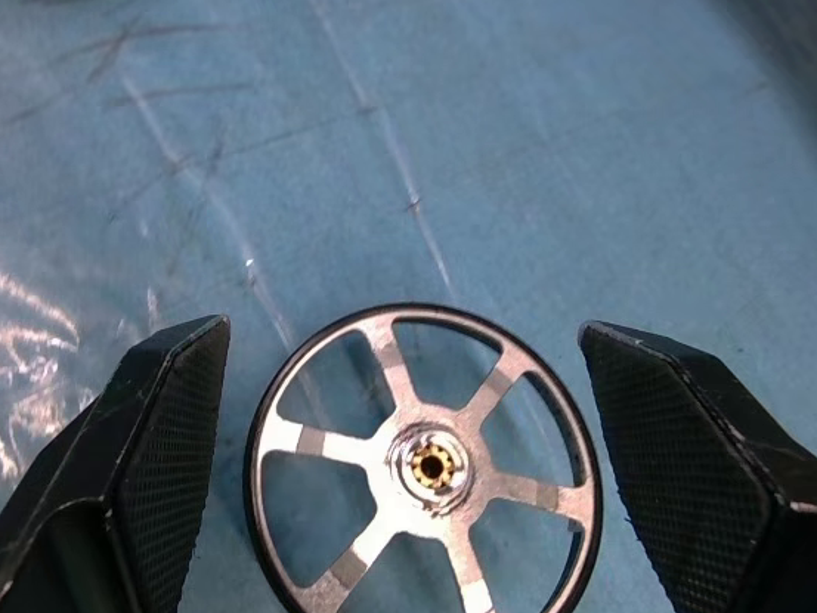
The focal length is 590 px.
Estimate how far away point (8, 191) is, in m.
0.146
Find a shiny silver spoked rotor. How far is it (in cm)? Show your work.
Pixel: (429, 467)
Opposite edges: (248, 465), (596, 465)
Size in the image = 596 - 248 = 348 px
True size: about 7.3 cm
Depth = focal length * true size / size in the image = 590 * 7.3 / 348 = 12.4 cm
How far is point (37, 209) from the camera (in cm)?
14.7
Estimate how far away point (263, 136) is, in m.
0.178
